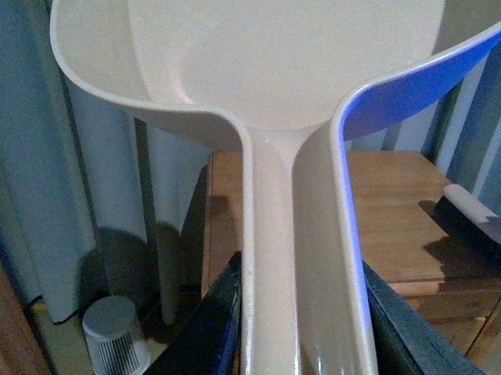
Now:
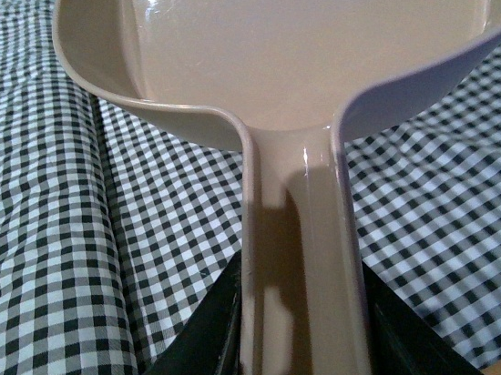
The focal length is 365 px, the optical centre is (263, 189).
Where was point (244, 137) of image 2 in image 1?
moved
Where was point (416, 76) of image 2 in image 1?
moved
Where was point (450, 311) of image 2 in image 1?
hidden
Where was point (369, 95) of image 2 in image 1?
moved
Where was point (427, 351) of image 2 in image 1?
on the gripper
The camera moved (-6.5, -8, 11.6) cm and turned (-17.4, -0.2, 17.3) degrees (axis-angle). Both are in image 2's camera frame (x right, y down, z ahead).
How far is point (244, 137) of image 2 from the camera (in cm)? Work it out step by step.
Same point in image 1: it moved, so can't triangulate
Estimated depth ≈ 10.0 cm
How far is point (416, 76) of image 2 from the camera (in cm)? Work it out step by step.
Same point in image 1: it moved, so can't triangulate
Estimated depth ≈ 9.6 cm
